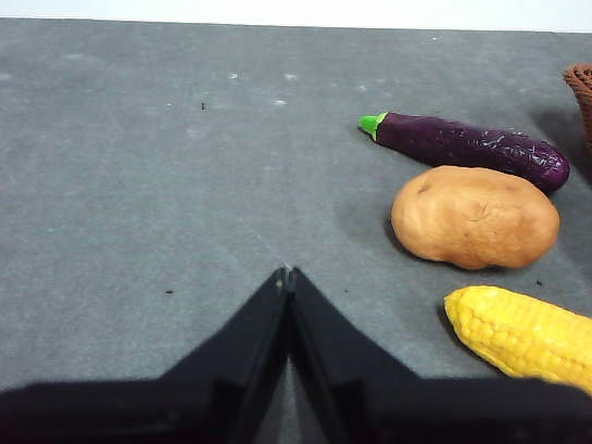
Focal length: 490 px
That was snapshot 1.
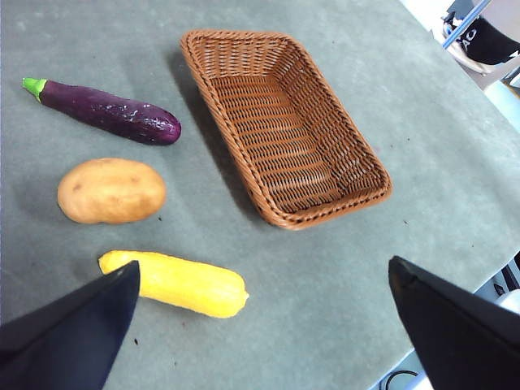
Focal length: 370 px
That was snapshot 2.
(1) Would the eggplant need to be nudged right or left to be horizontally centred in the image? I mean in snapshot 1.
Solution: left
